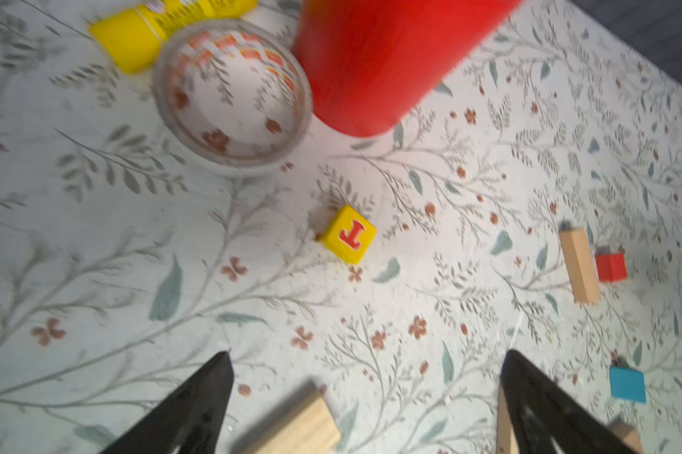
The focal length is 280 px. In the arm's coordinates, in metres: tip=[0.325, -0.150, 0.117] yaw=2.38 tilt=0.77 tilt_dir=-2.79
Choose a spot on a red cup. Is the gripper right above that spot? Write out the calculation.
Red cup: at (392, 22)
Spot straight below the gripper: (303, 321)
Error right in the image ≈ 0.013 m
Error up in the image ≈ 0.134 m
Image right, in the arm's axes = (cos(yaw), sin(yaw)) = (cos(2.38), sin(2.38)) = (-0.724, 0.690)
Image up, in the arm's axes = (-sin(yaw), cos(yaw)) = (-0.690, -0.724)
Move = error right · image right + error up · image up = 0.013 · (-0.724, 0.690) + 0.134 · (-0.690, -0.724) = (-0.102, -0.088) m
Target = tip + move = (0.325, -0.150) + (-0.102, -0.088) = (0.223, -0.238) m
Distance to move = √((-0.102)² + (-0.088)²) = 0.135 m
Lined up (within 0.02 m)? 0.135 ≥ 0.02, so no
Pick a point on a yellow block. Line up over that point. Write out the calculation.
Yellow block: at (348, 236)
Spot straight below the gripper: (303, 321)
Error right in the image ≈ 0.025 m
Error up in the image ≈ 0.054 m
Image right, in the arm's axes = (cos(yaw), sin(yaw)) = (cos(2.38), sin(2.38)) = (-0.724, 0.690)
Image up, in the arm's axes = (-sin(yaw), cos(yaw)) = (-0.690, -0.724)
Move = error right · image right + error up · image up = 0.025 · (-0.724, 0.690) + 0.054 · (-0.690, -0.724) = (-0.055, -0.022) m
Target = tip + move = (0.325, -0.150) + (-0.055, -0.022) = (0.270, -0.172) m
Distance to move = √((-0.055)² + (-0.022)²) = 0.059 m
Lined up before moving (within 0.02 m)? 0.059 ≥ 0.02, so no
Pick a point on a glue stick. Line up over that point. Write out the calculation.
Glue stick: at (131, 34)
Spot straight below the gripper: (303, 321)
Error right in the image ≈ -0.107 m
Error up in the image ≈ 0.152 m
Image right, in the arm's axes = (cos(yaw), sin(yaw)) = (cos(2.38), sin(2.38)) = (-0.724, 0.690)
Image up, in the arm's axes = (-sin(yaw), cos(yaw)) = (-0.690, -0.724)
Move = error right · image right + error up · image up = -0.107 · (-0.724, 0.690) + 0.152 · (-0.690, -0.724) = (-0.027, -0.184) m
Target = tip + move = (0.325, -0.150) + (-0.027, -0.184) = (0.298, -0.334) m
Distance to move = √((-0.027)² + (-0.184)²) = 0.186 m
Lined up before moving (within 0.02 m)? 0.186 ≥ 0.02, so no
